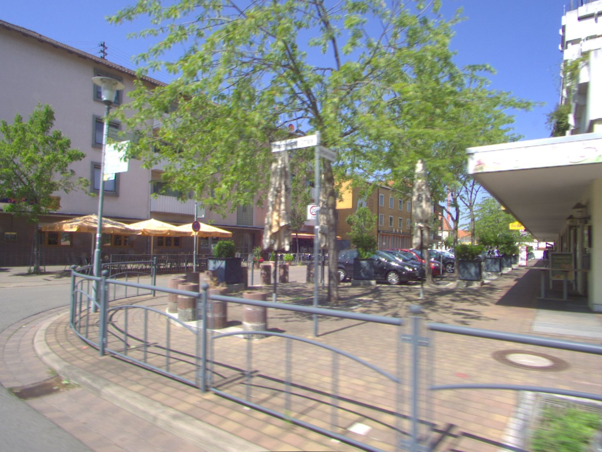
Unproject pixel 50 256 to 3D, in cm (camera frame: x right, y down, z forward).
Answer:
(-1439, 171, 2123)

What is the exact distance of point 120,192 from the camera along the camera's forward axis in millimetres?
24435

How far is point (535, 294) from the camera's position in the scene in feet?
34.9

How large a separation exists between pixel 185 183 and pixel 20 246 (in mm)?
16548

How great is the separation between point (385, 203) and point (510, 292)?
44516mm

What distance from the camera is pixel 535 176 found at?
24.3ft

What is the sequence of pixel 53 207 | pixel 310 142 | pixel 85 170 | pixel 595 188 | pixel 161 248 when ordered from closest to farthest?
pixel 310 142 < pixel 595 188 < pixel 53 207 < pixel 85 170 < pixel 161 248

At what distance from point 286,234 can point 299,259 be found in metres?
22.3

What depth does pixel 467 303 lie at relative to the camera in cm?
869

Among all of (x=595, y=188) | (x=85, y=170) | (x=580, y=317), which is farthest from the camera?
(x=85, y=170)

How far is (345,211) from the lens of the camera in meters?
47.7

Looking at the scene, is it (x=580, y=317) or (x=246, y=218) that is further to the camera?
(x=246, y=218)

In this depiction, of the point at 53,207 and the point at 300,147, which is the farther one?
the point at 53,207

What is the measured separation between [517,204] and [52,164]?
1783cm

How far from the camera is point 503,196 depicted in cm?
1030

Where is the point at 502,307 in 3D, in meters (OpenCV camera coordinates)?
(4.36, 1.71, 7.99)

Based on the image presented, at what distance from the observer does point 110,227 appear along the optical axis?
16652 millimetres

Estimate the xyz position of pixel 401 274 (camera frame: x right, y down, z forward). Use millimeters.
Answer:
(4146, 1925, 15198)

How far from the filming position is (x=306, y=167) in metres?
12.7

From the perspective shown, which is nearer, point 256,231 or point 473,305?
point 473,305

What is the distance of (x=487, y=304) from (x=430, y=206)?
2.59 m

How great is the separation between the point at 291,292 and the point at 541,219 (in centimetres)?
1341

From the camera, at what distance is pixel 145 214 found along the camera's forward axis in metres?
25.8
